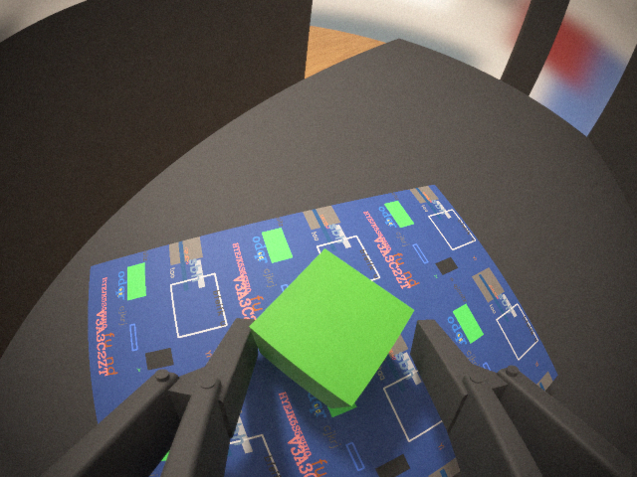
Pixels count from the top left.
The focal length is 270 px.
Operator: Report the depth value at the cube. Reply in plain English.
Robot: It's 8.5 cm away.
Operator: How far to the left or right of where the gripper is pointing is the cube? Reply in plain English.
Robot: Approximately 0.4 cm left.
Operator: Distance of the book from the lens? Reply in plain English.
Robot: It's about 14.0 cm away.
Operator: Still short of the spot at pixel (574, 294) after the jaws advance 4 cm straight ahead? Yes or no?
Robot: yes
